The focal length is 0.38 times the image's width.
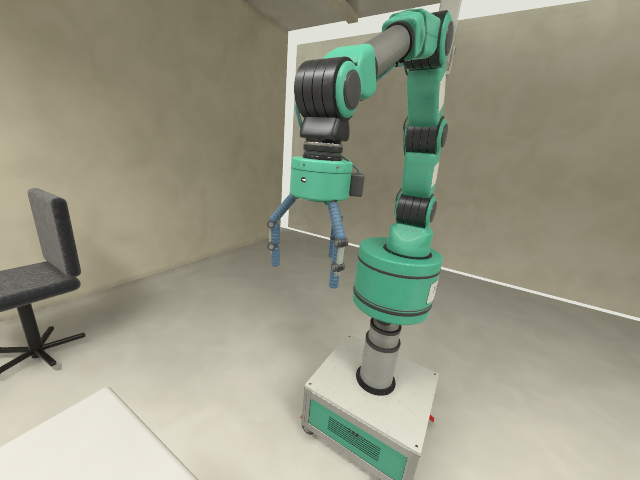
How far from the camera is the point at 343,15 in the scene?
288.6 cm

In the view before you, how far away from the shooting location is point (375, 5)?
2880 mm

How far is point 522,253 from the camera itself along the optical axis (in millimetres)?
3248

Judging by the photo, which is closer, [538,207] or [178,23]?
[178,23]

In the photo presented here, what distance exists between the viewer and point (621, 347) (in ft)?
7.549

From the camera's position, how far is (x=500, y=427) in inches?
58.45

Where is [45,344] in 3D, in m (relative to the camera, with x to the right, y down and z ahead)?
(-1.742, 0.663, 1.674)

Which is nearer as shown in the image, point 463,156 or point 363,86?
point 363,86

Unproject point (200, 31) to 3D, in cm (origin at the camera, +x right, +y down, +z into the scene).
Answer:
(-121.2, -211.5, 267.7)

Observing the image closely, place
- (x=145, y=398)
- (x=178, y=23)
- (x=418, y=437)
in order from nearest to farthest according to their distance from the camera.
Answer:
(x=418, y=437)
(x=145, y=398)
(x=178, y=23)

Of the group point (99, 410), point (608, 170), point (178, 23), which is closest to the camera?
point (99, 410)

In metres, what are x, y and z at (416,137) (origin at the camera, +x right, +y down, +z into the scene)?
(0.321, -0.340, 0.876)

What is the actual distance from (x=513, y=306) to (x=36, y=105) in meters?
4.506

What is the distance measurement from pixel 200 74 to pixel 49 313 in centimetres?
257.7

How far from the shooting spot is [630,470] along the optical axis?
132.2 centimetres

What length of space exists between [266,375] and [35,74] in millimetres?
2578

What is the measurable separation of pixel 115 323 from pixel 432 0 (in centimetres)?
418.5

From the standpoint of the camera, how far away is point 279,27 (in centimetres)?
352.8

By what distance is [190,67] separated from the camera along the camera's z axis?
8.774 feet

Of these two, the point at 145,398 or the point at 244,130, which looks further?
the point at 244,130

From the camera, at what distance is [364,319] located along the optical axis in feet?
7.785

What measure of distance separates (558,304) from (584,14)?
295.4cm

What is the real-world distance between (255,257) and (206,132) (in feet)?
5.258
